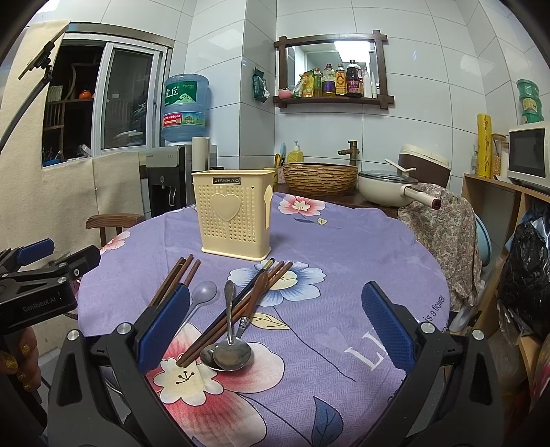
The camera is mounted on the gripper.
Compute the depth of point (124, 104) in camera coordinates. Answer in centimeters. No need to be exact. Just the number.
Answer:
90
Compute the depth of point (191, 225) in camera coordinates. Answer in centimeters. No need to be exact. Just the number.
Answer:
55
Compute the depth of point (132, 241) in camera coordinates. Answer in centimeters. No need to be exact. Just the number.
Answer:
43
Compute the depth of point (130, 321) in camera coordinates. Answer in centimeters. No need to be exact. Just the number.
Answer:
20
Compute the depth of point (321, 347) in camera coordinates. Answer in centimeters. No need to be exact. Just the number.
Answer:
18
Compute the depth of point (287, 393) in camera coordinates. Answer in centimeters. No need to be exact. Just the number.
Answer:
13
